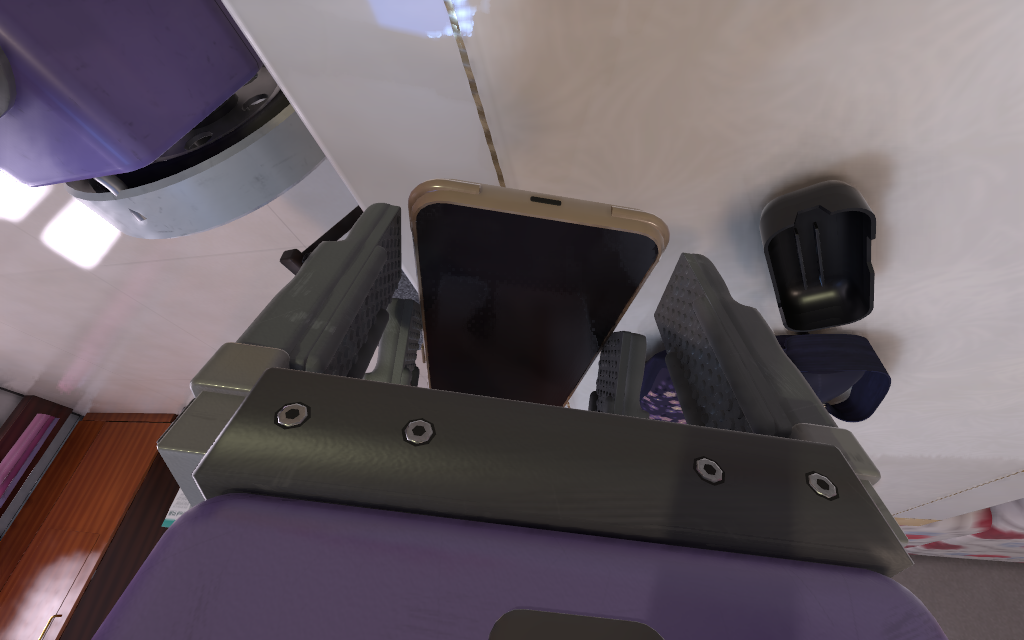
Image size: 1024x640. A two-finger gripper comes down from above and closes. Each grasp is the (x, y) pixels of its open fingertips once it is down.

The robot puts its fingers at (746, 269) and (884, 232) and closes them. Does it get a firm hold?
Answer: Yes

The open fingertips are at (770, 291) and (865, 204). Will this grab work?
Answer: No

